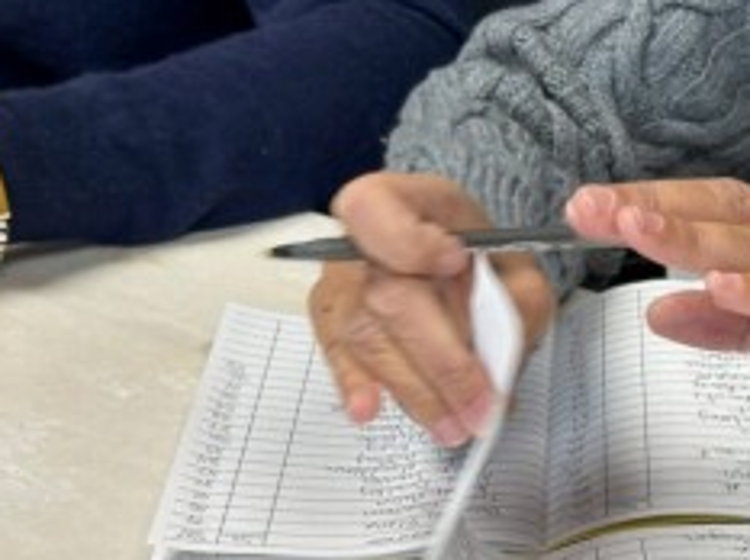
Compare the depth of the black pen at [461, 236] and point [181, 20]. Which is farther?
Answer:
Point [181, 20]
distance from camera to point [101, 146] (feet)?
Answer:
Approximately 5.1 ft
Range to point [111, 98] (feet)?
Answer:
Approximately 5.2 ft
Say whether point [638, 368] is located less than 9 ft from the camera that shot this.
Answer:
Yes
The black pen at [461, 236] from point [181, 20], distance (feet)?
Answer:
Approximately 2.1 ft
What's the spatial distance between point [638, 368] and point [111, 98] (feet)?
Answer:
Approximately 1.1 ft
